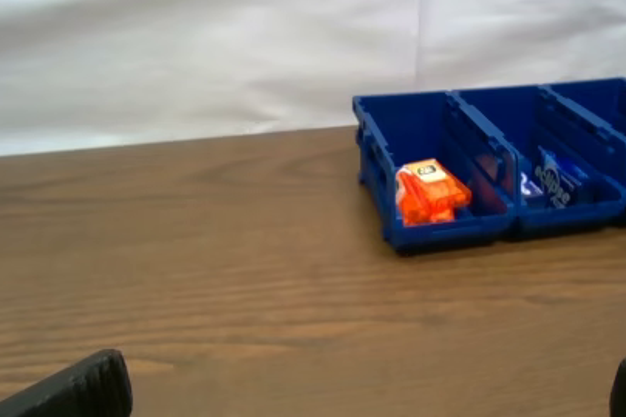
Prompt: How much reach is still needed along the approach axis to get level with the orange candy? Measure in meters. Leave out the unit.
Response: 0.30

Prompt: Tell me the sideways offset of the orange candy relative to the end effector. Measure in meters. Leave out the unit. Positive means right.
Response: 0.04

Prompt: Give the distance from the end effector fingertips to the blue packet at [564, 179]. Measure in meters. Leave out the unit.
Response: 0.39

